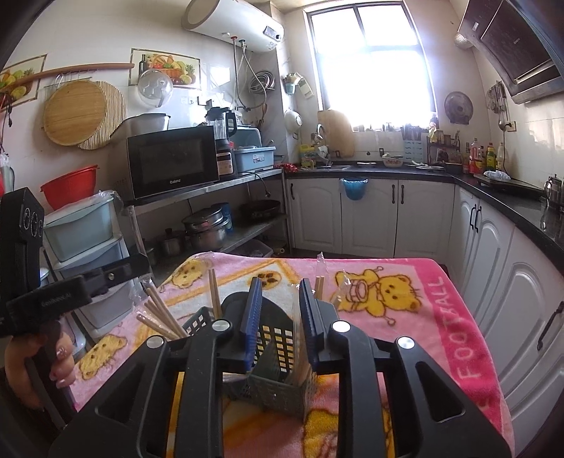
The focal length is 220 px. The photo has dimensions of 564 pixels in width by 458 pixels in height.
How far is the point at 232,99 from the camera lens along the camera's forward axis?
1.567 meters

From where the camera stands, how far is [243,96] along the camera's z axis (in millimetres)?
1640

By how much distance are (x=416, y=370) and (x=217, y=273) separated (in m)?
0.626

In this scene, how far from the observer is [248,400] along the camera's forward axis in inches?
9.39

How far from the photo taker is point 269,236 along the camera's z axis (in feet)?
6.028

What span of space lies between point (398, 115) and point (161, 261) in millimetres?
2204

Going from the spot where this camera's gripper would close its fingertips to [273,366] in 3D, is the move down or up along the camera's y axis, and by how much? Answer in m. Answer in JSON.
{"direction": "down", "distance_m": 0.144}

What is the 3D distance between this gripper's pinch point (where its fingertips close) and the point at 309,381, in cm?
13.5

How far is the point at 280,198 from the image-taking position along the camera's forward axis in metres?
1.711

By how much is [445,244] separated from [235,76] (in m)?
2.080

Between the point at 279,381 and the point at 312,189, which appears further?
the point at 312,189

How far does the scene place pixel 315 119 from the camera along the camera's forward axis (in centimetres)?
189.8

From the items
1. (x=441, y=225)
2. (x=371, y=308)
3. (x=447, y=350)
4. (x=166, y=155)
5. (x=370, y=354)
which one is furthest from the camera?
(x=441, y=225)

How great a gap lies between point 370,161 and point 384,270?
156.3cm

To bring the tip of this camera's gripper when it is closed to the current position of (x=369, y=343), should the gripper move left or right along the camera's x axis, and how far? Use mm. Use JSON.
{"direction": "right", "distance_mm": 32}

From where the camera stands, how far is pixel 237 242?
1240mm

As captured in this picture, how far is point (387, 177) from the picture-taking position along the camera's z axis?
1274 mm

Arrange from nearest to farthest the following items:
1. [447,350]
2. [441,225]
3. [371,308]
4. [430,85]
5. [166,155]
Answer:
[447,350], [371,308], [166,155], [441,225], [430,85]

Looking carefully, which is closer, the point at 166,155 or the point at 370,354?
the point at 370,354

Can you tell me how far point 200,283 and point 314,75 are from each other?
214.6 centimetres

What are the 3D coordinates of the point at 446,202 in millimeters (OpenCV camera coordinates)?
(1098, -197, 1105)

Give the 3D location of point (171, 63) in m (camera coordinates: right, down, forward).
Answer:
(-0.741, -1.148, 0.999)

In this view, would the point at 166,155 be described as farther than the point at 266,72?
No

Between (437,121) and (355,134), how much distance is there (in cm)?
82.1

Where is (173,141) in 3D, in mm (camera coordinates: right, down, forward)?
(-442, -376, 770)

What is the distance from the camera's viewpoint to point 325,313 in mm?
91

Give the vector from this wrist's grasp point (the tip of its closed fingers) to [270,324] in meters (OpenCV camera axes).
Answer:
(-0.013, 0.078, 0.122)
